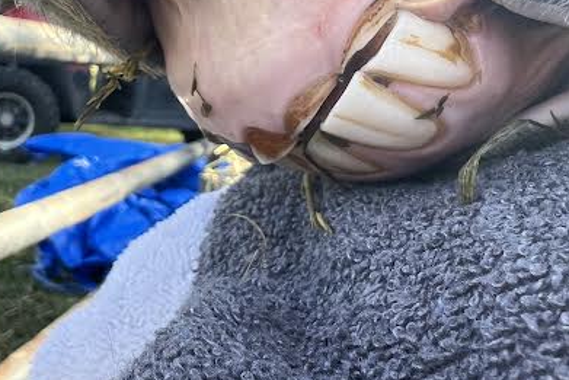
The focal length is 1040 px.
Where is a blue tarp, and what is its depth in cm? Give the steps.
Position in the image: (109, 224)
Endpoints: (40, 280), (150, 143)
Apparent span = sqrt((150 - 40)^2 + (280 - 143)^2) = 176 px
Actual span ≈ 65.0 cm
Depth = focal length * actual span / apparent span = 1040 * 65.0 / 176 = 384.1 cm
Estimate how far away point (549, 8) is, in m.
1.363
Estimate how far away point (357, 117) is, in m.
1.418
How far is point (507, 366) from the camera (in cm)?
116.3
